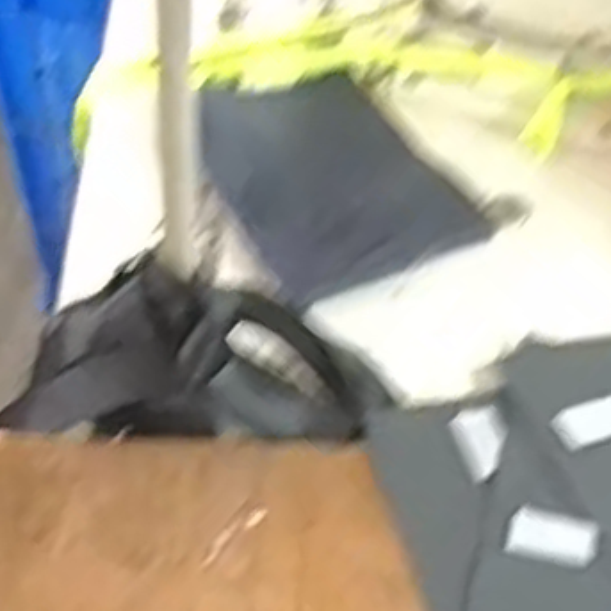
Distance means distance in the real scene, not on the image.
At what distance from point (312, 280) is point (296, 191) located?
0.198ft

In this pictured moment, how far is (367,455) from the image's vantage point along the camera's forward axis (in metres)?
0.545

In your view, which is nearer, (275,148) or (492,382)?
(492,382)

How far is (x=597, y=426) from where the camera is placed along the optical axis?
0.556m

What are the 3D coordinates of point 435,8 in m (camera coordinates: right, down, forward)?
(0.081, -0.183, 0.727)

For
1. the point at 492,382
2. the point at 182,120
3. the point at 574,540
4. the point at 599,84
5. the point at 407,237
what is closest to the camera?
the point at 182,120

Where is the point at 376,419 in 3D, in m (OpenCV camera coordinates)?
(0.035, 0.055, 0.556)

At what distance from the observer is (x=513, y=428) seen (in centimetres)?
55.7

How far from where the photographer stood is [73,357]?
0.546 meters

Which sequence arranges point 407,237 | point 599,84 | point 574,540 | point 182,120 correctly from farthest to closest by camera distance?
point 599,84
point 407,237
point 574,540
point 182,120

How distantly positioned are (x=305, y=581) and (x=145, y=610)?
0.230 feet

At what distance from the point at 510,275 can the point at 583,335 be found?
0.178ft

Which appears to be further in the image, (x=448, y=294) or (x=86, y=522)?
(x=448, y=294)

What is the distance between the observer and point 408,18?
763mm

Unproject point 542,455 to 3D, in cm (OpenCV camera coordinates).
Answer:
(11.3, 7.2, 54.5)

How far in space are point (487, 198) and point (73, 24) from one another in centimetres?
60.1

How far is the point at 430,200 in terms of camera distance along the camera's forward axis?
665mm

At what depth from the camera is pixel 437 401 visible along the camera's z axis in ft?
1.867

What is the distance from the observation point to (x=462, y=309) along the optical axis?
61.5 cm

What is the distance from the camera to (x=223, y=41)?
2.470 feet

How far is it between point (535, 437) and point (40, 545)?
237mm

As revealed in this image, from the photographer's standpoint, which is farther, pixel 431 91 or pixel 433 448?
pixel 431 91

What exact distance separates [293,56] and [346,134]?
85 millimetres
